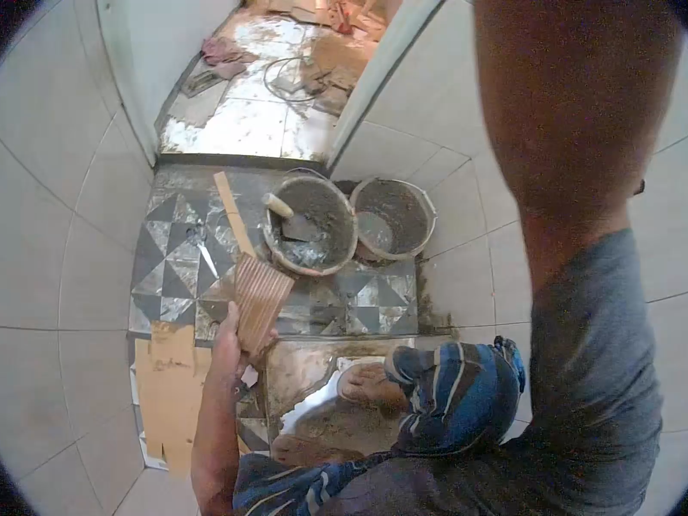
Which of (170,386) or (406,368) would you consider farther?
(170,386)

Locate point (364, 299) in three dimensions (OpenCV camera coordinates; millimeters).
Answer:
(72, 148, 944)

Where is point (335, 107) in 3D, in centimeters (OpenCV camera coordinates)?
(-4.1, -63.4, 98.7)

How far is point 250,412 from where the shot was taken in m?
0.71

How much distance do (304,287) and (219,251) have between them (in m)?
0.32

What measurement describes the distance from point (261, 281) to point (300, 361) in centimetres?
26.6

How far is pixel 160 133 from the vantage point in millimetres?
765

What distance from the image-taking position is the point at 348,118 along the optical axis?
667 mm

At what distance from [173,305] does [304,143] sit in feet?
2.47

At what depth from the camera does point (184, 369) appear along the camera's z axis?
669 mm

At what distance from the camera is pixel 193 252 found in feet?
2.59

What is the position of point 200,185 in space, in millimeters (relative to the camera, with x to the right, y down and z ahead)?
(-536, -268, 854)

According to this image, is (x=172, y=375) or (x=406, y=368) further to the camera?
(x=172, y=375)

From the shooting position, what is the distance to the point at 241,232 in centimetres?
85.4

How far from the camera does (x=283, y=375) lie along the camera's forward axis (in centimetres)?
57.5

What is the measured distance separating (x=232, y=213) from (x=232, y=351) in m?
0.60

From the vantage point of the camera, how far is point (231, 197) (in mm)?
879

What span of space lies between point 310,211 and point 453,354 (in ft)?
2.30

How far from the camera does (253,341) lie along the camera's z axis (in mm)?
428

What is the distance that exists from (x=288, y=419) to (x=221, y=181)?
81.9 cm
